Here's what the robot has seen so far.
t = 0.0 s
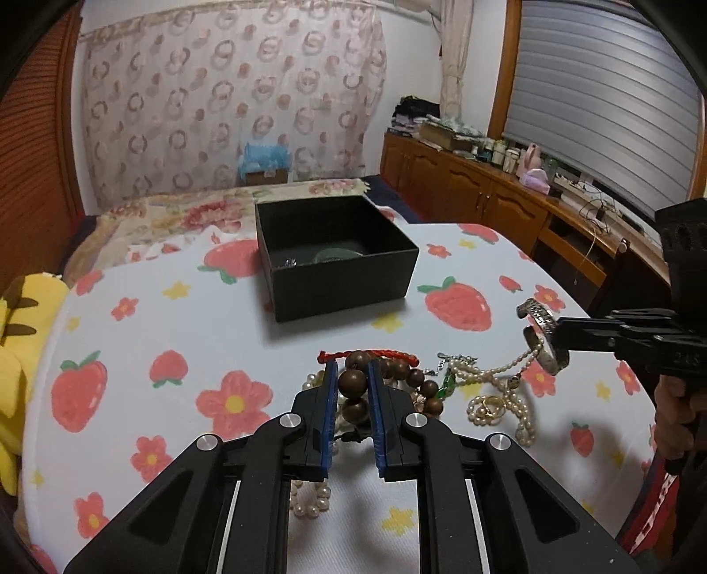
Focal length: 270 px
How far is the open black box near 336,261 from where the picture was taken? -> 20.2 centimeters.
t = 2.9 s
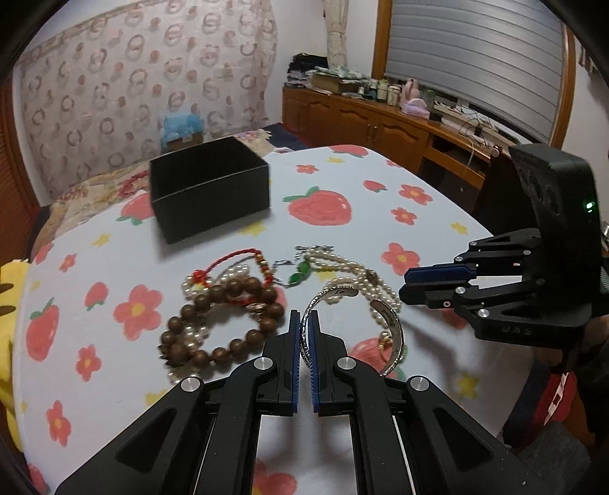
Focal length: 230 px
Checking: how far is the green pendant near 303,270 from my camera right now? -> 21.1 centimeters.
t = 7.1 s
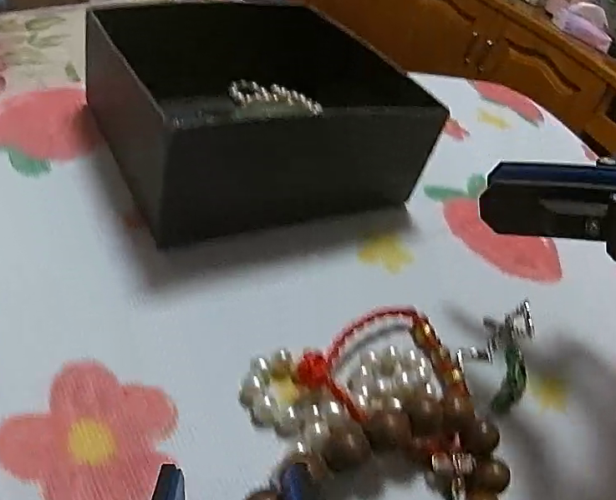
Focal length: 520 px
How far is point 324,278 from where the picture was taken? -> 20.3 centimeters.
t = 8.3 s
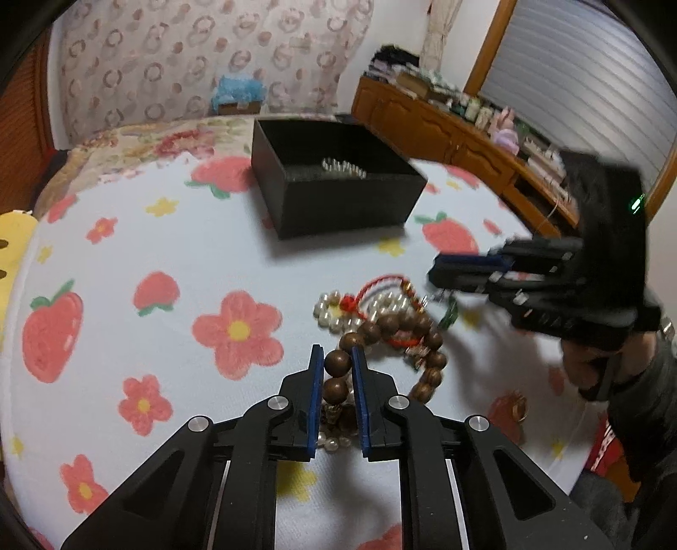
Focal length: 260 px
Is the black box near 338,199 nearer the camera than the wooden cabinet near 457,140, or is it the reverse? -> The black box.
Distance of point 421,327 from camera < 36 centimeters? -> Yep.
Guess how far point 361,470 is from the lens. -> 11.6 centimeters.
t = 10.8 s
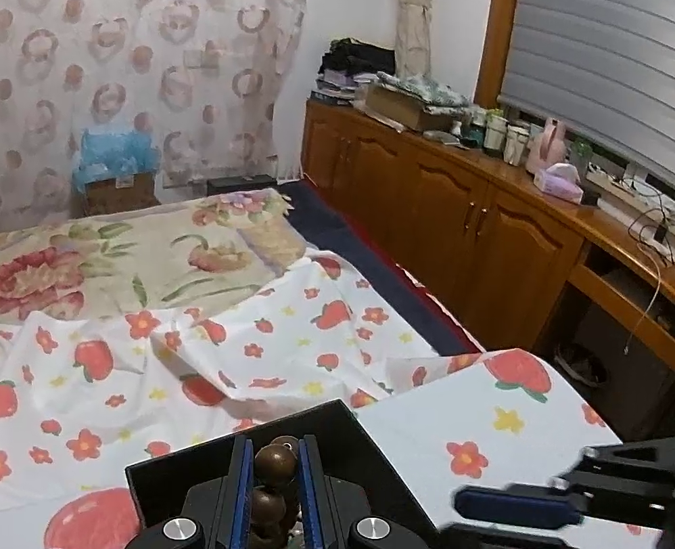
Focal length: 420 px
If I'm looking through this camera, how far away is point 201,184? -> 195.4 centimeters.
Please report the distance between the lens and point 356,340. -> 73.2 centimeters.
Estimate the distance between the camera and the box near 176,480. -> 18.3 centimeters.
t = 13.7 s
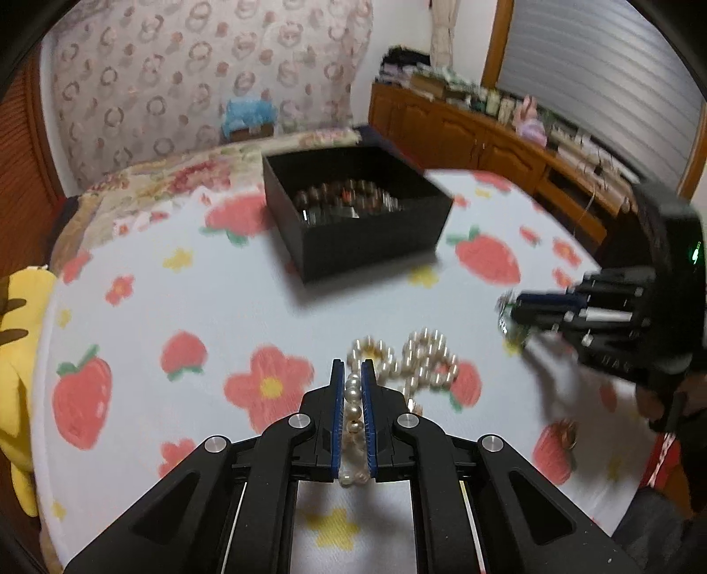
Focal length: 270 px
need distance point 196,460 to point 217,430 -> 8.7 centimeters.
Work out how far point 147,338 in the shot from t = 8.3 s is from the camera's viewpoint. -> 12.6 centimeters.
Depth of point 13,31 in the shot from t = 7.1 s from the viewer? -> 96.0 centimeters.
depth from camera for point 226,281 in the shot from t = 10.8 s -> 91.8 centimeters.
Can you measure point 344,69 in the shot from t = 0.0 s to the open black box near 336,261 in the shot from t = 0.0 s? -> 210.5 centimeters.
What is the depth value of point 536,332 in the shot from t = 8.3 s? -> 11.1 centimeters.
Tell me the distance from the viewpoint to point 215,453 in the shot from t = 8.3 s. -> 6.2 centimeters.
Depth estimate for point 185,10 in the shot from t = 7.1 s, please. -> 24.7 centimeters.
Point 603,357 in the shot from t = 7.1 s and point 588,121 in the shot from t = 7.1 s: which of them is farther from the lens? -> Point 588,121 in the shot from t = 7.1 s.
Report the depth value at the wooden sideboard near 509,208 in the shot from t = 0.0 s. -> 117.9 centimeters.
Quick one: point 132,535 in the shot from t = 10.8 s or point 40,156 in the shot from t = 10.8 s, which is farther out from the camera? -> Point 40,156 in the shot from t = 10.8 s.
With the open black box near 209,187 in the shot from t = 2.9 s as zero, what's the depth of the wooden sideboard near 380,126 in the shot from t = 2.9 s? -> 102.8 centimeters.
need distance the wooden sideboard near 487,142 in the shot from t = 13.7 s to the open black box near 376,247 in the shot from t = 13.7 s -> 141.0 centimeters.
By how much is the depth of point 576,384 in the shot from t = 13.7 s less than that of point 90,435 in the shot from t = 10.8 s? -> 32.2 centimeters.
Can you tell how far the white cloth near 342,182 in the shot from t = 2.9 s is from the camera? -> 32.6 centimeters.
